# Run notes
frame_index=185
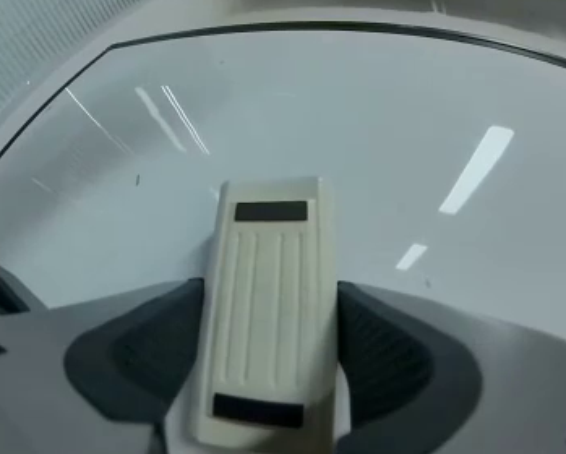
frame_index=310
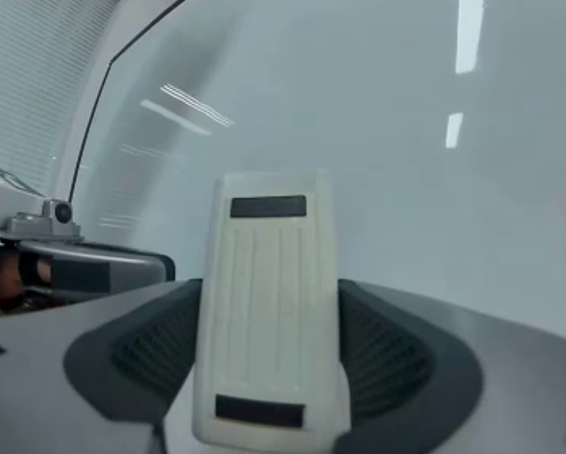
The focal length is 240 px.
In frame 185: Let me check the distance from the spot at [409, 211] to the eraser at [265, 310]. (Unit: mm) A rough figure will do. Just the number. 97
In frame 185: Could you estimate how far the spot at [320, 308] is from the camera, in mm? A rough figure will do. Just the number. 94
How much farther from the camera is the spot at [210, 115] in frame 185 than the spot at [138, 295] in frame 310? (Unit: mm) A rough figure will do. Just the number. 125
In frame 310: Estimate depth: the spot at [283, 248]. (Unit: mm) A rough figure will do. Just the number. 102
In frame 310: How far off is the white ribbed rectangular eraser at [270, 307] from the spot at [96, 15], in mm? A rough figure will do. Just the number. 1364
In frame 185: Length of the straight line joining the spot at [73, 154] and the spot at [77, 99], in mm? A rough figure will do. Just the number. 185
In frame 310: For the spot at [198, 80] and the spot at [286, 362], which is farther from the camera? spot at [198, 80]
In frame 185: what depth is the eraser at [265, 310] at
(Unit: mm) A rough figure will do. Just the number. 94
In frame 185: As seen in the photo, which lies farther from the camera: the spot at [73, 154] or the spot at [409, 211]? spot at [73, 154]
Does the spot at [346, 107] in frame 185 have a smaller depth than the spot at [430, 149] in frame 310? No.
